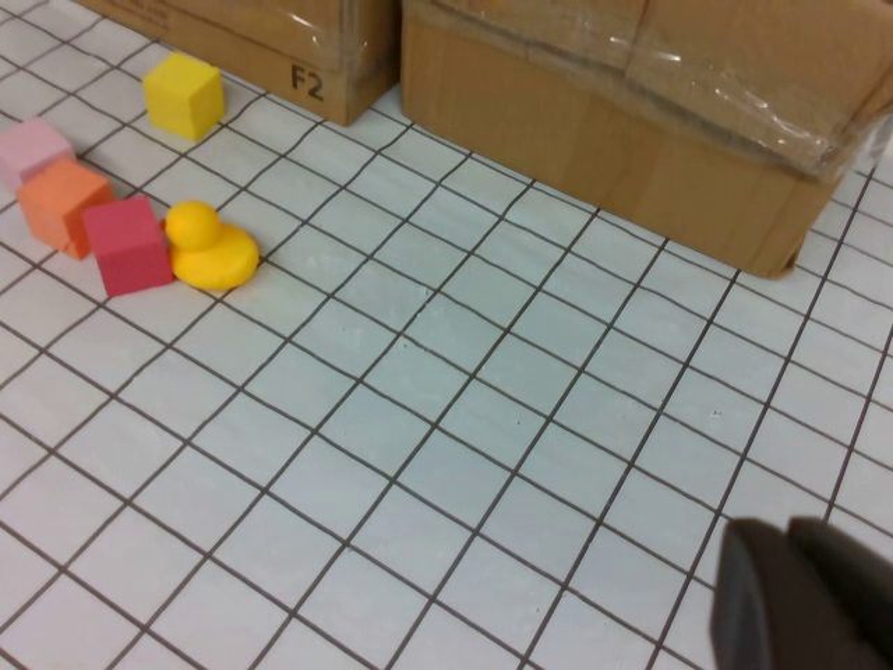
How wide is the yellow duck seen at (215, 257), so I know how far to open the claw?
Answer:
Around 5.1 cm, I'd say.
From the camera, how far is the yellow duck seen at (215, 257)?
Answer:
About 46.2 cm from the camera.
